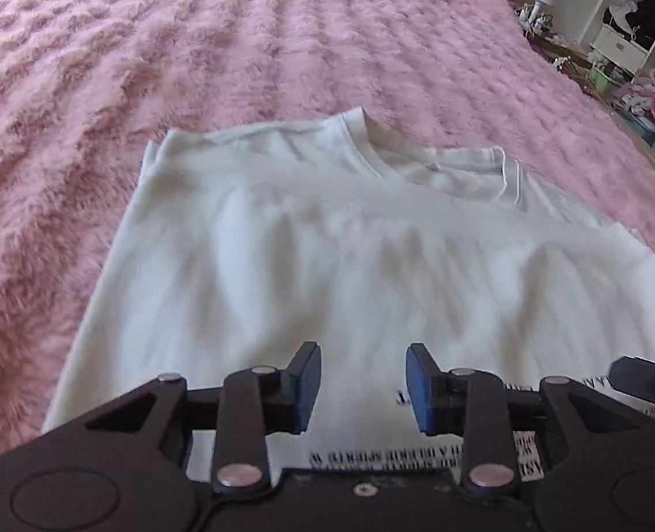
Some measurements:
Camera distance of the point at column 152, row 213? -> Approximately 22.8 centimeters.
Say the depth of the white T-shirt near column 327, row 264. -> Approximately 23.2 centimeters.
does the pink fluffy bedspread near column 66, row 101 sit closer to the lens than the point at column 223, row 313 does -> No.
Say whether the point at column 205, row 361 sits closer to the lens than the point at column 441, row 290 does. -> Yes.
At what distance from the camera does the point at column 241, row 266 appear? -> Approximately 21.6 centimeters.
